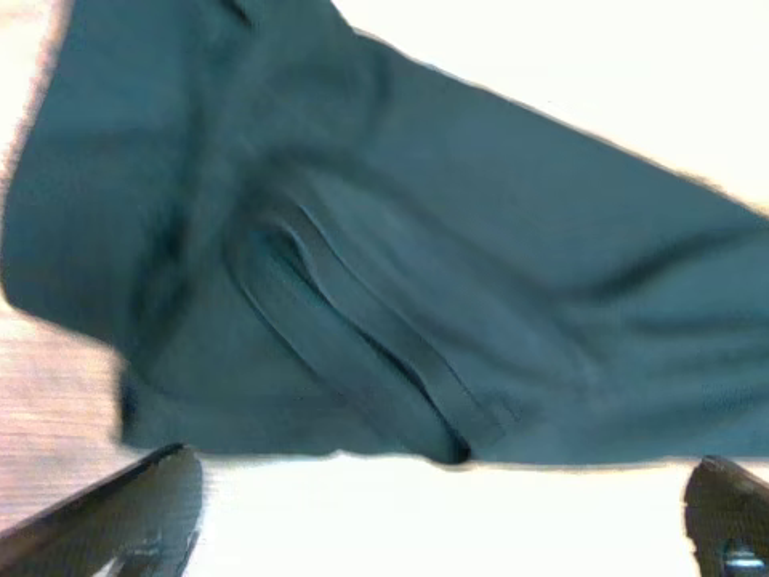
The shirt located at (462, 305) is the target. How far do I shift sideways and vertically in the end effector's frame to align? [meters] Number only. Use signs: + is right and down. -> [0.007, 0.049]
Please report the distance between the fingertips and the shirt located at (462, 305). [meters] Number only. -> 0.166
